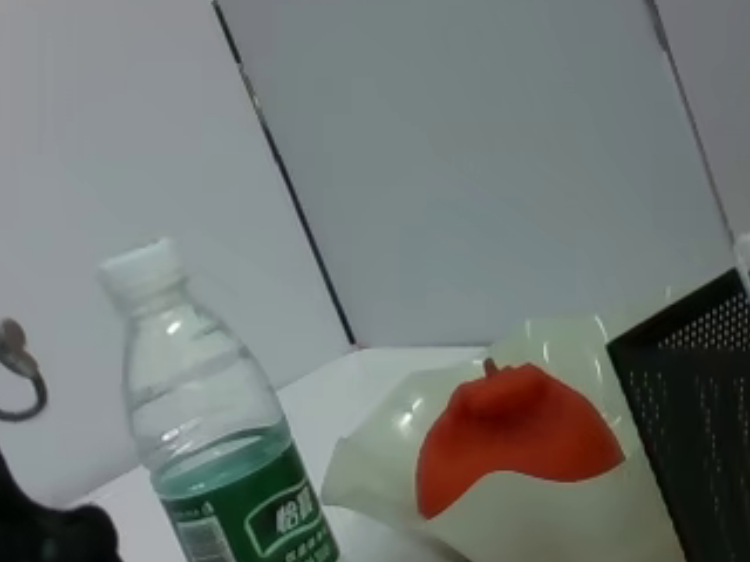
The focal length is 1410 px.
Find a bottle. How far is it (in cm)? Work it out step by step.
Location: (209, 429)
Endpoints: (154, 483), (287, 426)
Apparent size = √((287 − 154)² + (483 − 426)²) = 145 px
Physical size ≈ 5.7 cm
Depth = focal length × physical size ÷ apparent size = 1410 × 5.7 ÷ 145 = 55.4 cm
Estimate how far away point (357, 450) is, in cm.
64.2
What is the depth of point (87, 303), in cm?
97.0
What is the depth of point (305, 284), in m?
1.054
